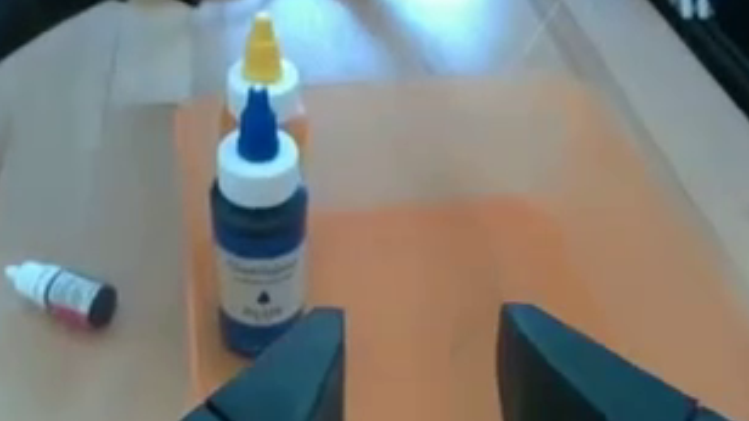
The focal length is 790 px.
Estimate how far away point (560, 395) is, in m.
0.083
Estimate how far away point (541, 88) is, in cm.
47.9
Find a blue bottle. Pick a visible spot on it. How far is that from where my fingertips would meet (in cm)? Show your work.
Where the fingertips would meet: pixel (413, 344), depth: about 11.0 cm
Blue bottle: pixel (261, 188), depth: about 26.1 cm
Forward = object depth - fingertip depth = 26.1 - 11.0 = 15.1 cm
Right of the fingertips: about -3.6 cm
Down from the fingertips: about -2.5 cm
Straight-line distance = sqrt(forward^2 + right^2 + down^2) = sqrt(15.1^2 + (-3.6)^2 + (-2.5)^2) = 15.7 cm
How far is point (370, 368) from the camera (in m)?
0.319
